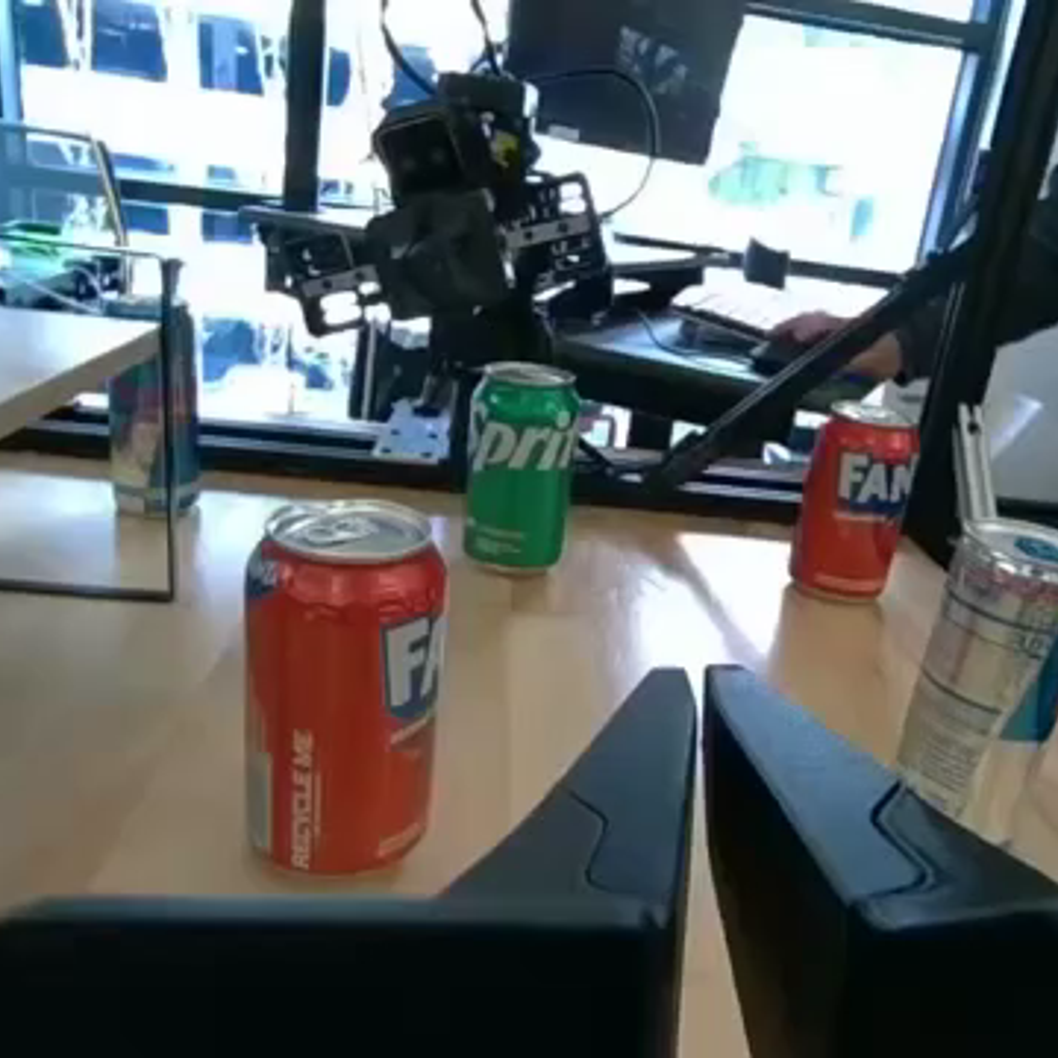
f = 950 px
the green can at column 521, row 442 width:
6.0 centimeters
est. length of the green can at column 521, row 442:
12.5 centimeters
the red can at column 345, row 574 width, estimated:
6.0 centimeters
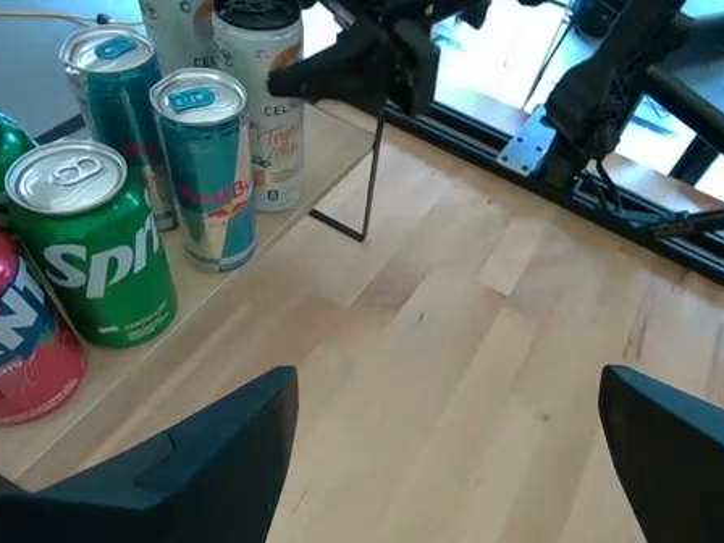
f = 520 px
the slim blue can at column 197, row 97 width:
4.8 centimeters
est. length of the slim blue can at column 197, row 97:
13.7 centimeters
